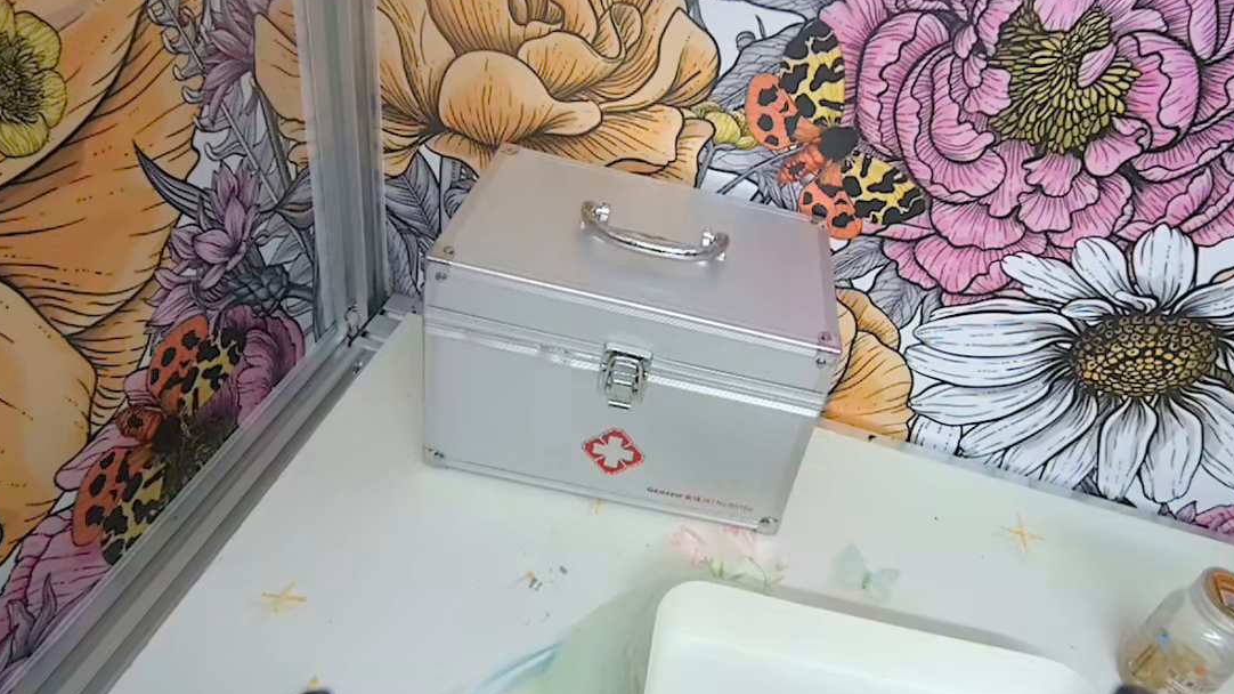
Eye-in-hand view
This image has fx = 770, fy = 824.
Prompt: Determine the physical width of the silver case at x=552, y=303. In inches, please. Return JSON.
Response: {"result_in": 9.8}

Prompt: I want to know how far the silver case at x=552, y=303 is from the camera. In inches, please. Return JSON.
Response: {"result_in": 17.9}

